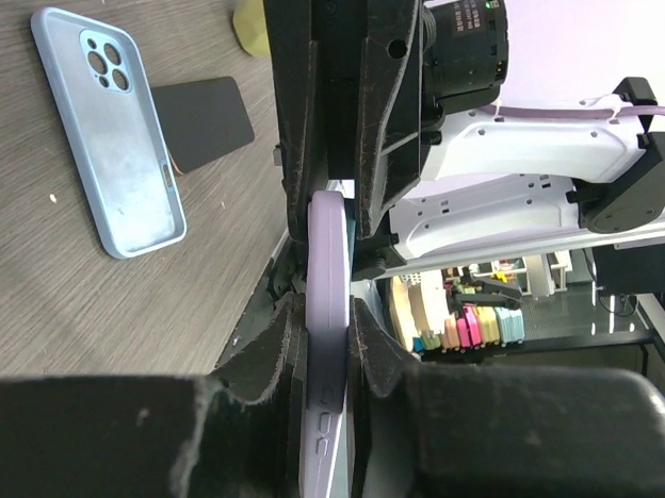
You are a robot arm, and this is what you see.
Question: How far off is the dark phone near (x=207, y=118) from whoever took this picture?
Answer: Looks like 41.4 cm.

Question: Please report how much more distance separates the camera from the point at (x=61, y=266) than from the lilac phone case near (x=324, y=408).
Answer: Depth difference is 14.1 cm.

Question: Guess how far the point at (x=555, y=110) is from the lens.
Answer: The camera is 33.5 cm from the point at (x=555, y=110).

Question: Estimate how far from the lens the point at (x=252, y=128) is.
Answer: 49.6 cm or so.

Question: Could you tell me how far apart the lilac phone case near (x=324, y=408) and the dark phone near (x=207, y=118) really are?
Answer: The distance is about 36.9 cm.

